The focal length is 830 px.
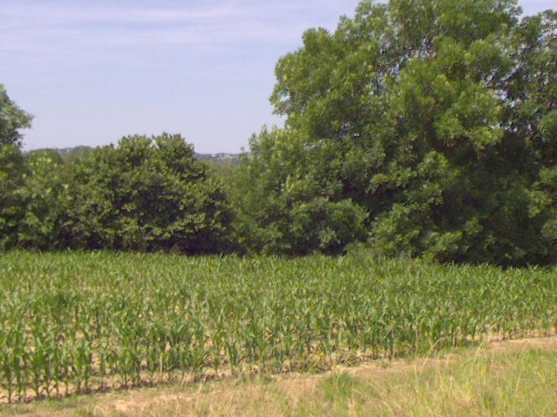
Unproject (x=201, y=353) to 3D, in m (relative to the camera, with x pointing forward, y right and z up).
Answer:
(11.80, -1.11, -2.00)

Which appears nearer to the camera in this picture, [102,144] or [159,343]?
[159,343]

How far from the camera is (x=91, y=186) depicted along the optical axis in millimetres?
28390

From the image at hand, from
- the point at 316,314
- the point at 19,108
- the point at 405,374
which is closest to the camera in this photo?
the point at 405,374

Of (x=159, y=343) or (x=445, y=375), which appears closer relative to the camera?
(x=159, y=343)

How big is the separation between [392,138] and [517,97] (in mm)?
6566

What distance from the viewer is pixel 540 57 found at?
3523 centimetres

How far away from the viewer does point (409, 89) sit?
30.8m

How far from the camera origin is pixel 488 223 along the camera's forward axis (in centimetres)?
3454

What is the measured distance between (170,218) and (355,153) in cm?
784

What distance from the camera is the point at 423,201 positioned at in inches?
1277

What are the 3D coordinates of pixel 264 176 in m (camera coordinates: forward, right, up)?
(31.89, -0.59, 1.17)

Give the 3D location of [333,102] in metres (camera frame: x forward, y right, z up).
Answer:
(36.72, 2.31, 4.46)

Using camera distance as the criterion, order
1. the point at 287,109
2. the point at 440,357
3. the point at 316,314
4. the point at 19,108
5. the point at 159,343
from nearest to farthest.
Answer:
the point at 159,343 < the point at 440,357 < the point at 316,314 < the point at 19,108 < the point at 287,109

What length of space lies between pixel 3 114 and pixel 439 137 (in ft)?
56.4

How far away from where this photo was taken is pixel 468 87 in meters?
31.9

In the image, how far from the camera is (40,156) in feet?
90.4

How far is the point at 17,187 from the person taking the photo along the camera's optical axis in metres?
28.6

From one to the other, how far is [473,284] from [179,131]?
44.3 feet

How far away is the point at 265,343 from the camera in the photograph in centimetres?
1409

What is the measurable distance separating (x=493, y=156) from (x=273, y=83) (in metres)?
9.62

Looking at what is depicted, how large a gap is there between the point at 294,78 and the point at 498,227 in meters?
10.1

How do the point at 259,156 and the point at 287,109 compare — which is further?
the point at 287,109
